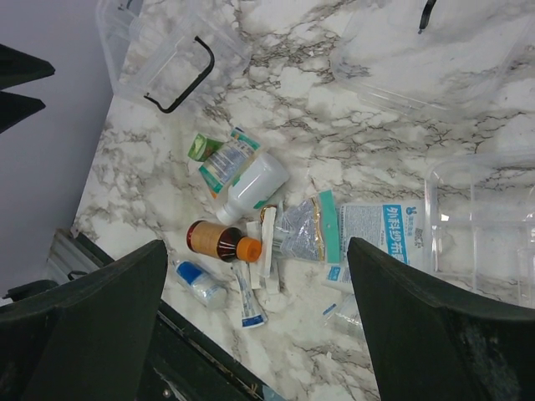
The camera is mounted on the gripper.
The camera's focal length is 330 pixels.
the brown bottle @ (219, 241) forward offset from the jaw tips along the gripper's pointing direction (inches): 5.5
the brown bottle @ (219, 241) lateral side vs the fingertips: left
